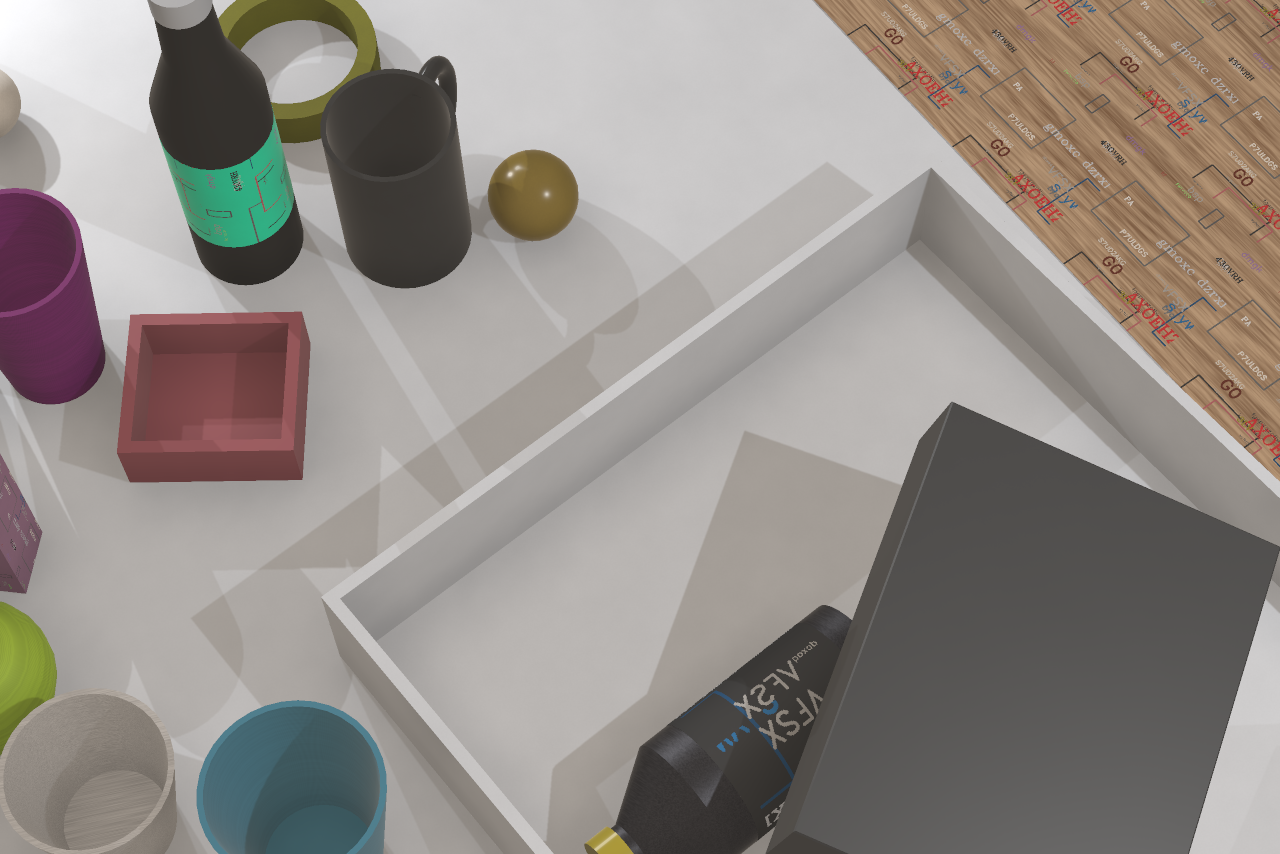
Query: In three-dimensional space, how far apart are the cup seen at x=58, y=326 and the spot at pixel x=496, y=742?
Result: around 1 foot
Query: Could you estimate how far the cup seen at x=58, y=326 is from the camera?
Result: around 4 feet
Query: Let me know the depth of the bottle seen at x=222, y=147.
Result: around 4 feet
